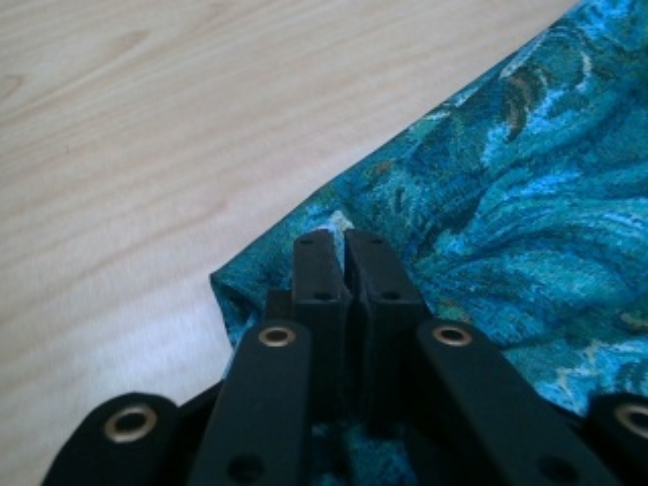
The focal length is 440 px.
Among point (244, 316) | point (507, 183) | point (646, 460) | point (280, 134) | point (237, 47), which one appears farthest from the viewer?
point (237, 47)

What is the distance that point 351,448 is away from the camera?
82 millimetres

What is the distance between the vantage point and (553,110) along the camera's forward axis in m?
0.129

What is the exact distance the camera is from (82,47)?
167mm

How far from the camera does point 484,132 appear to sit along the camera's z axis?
125 mm

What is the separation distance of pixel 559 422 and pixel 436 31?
0.151m

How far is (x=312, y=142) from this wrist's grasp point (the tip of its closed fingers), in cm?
4.9

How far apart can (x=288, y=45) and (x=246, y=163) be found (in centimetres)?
5.7

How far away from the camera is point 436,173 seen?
0.385 feet

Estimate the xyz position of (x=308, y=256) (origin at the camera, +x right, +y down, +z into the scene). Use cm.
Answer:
(-0.3, 0.3, 9.3)

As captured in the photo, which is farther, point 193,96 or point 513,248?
point 193,96

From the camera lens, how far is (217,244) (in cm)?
12.4

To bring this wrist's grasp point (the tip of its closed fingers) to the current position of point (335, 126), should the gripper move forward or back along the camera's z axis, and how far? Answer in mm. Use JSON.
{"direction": "forward", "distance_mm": 32}

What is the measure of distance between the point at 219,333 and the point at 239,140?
66 mm

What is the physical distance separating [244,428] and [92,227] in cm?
9.9

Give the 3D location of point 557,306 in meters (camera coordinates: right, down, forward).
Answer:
(0.049, 0.013, 0.096)

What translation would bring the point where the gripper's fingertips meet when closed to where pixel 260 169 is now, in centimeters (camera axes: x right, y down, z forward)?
(-2.3, -3.0, 2.4)

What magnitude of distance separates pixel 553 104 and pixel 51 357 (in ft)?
0.507

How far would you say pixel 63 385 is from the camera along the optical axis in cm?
10.5

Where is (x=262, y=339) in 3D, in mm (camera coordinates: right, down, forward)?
(-10, 16, 71)

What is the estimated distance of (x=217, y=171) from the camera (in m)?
0.137

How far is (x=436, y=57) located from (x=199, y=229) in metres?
0.104

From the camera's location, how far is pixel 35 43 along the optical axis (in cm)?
16.9

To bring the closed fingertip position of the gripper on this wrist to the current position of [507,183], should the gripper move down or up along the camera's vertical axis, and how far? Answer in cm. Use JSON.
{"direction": "up", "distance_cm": 2.2}

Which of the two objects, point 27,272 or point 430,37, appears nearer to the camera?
point 27,272

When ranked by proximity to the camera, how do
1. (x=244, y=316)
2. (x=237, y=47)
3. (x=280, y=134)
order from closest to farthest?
1. (x=244, y=316)
2. (x=280, y=134)
3. (x=237, y=47)

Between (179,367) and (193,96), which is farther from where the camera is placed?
(193,96)
